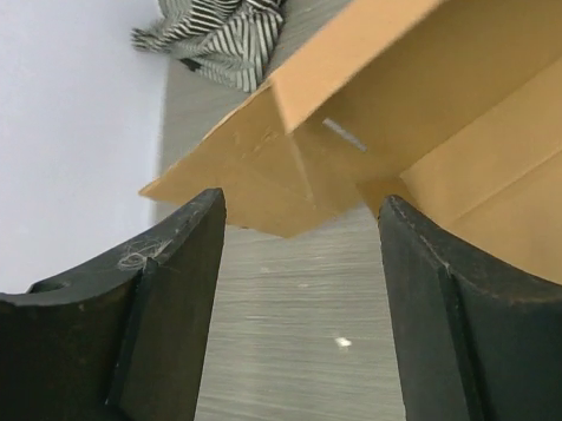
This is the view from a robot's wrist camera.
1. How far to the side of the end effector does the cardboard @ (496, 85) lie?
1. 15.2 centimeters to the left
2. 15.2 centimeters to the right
2.
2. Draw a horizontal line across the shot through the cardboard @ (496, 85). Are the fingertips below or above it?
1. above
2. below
2.
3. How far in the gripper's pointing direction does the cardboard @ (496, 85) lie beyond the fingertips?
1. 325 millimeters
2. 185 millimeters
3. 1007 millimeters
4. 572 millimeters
2.
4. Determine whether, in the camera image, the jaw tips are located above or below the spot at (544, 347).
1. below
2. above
2.
